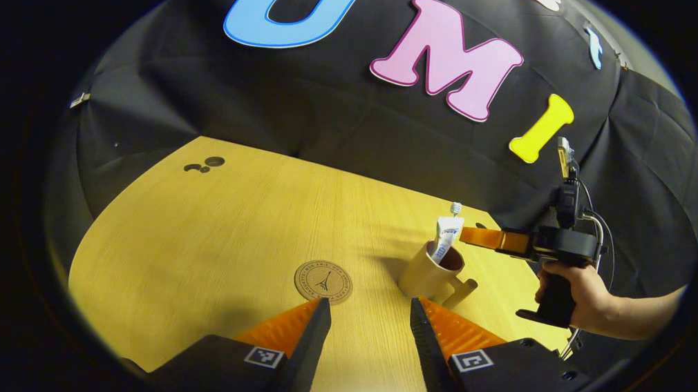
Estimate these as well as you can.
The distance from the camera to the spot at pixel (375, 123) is 21.7 inches.
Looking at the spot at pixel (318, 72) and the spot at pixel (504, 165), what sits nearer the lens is the spot at pixel (318, 72).
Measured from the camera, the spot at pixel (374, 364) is 8.1 inches away.
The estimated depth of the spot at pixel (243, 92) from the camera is 18.5 inches.
